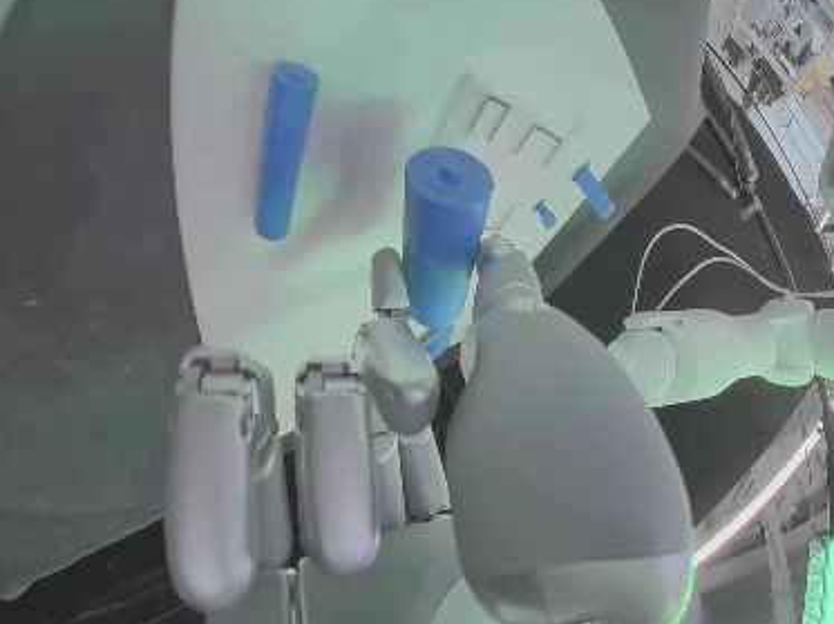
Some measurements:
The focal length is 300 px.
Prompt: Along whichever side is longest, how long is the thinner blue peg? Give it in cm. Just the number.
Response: 5.0

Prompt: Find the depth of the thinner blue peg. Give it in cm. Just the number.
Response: 7.4

